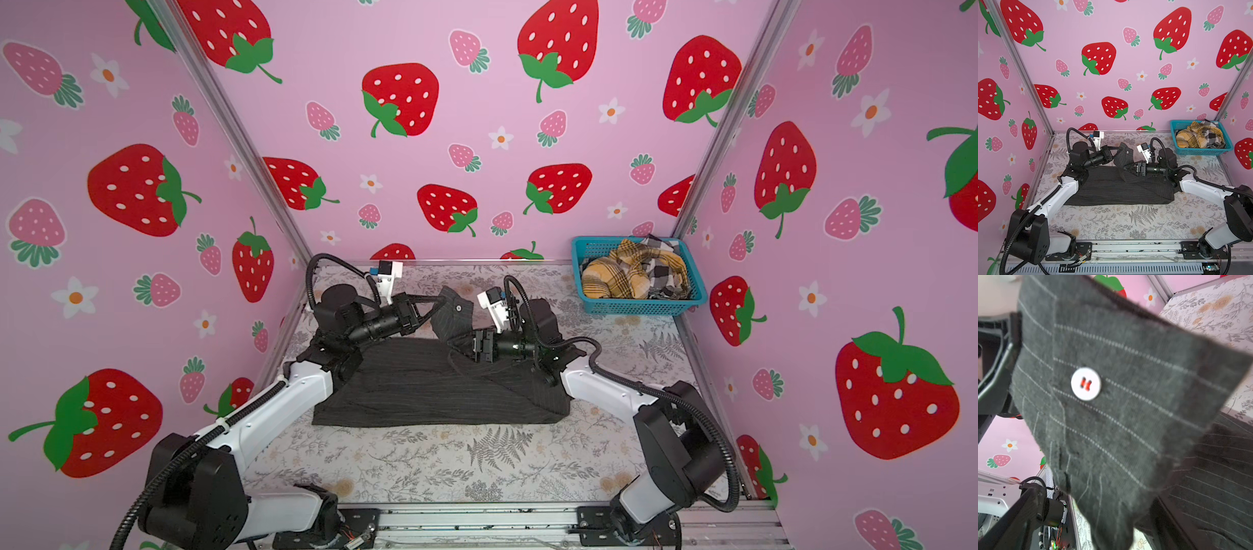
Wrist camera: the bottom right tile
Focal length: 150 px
How far must the end effector move forward until its tips are level with the charcoal shirt near (x=1244, y=489)?
A) 0.148 meters B) 0.069 meters
B
is the charcoal shirt near (x=1244, y=489) left of the jaws
A) Yes B) No
B
